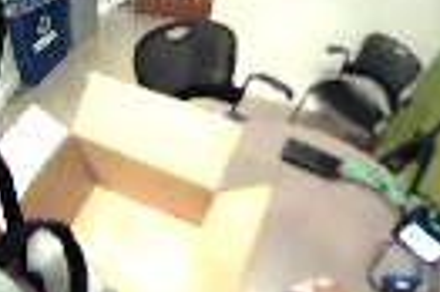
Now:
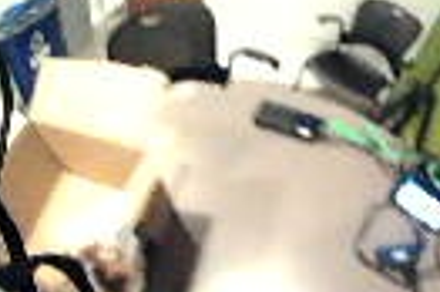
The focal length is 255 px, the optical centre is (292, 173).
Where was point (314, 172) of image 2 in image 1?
[331, 207]
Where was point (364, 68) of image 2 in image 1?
[363, 100]
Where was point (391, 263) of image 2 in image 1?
[392, 289]
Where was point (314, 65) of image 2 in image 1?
[316, 91]
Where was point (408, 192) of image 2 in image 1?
[410, 231]
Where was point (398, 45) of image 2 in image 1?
[397, 82]
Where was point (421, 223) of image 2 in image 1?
[420, 257]
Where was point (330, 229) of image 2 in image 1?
[344, 259]
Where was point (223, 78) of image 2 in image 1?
[236, 97]
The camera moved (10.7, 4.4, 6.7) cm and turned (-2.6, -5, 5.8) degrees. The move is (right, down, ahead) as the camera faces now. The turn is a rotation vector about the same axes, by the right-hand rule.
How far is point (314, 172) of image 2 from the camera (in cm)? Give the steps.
Same point in image 1: (331, 207)
Lens distortion: small
Corrected for the turn = (331, 207) rotated by (2.6, 5, -5.8) degrees = (357, 191)
Shift in x = 357 − 314 = 43 px
Pixels from centre = 357 − 292 = 65 px
Depth = (focal length × move right − pixels from centre × move ahead) ÷ shift = (255 × 10.7 − 65 × 6.7) ÷ 43 = (2728.5 − 435.5) ÷ 43 = 2293 ÷ 43 = 53.3 cm
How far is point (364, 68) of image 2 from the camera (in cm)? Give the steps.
Same point in image 1: (363, 100)
Lens distortion: too large to triangulate
Estimated depth ≈ 157.8 cm
